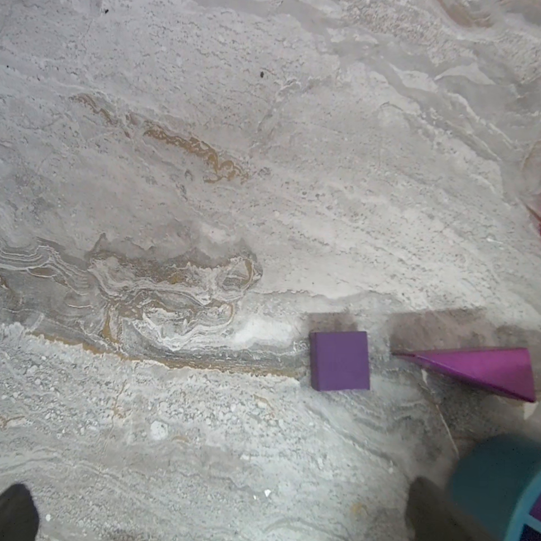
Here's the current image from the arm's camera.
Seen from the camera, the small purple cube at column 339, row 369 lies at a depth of 20.3 cm.
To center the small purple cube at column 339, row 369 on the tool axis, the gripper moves 6.4 cm to the right and 4.2 cm down.
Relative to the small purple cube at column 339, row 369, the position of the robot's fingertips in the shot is lower.
